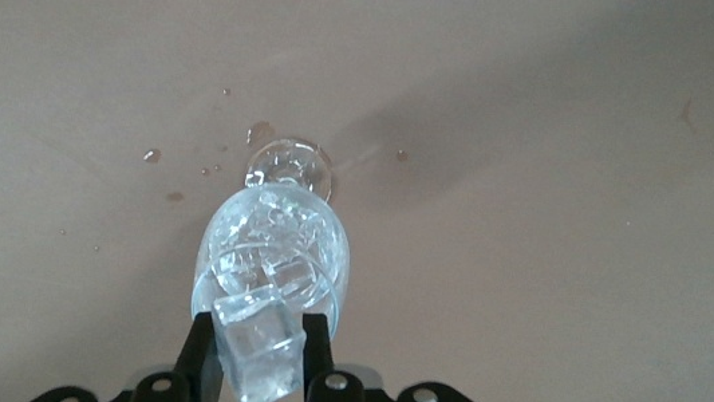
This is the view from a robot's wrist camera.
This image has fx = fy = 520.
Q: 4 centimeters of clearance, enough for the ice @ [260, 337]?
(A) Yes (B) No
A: A
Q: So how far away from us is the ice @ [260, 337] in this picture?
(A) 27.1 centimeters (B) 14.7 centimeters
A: B
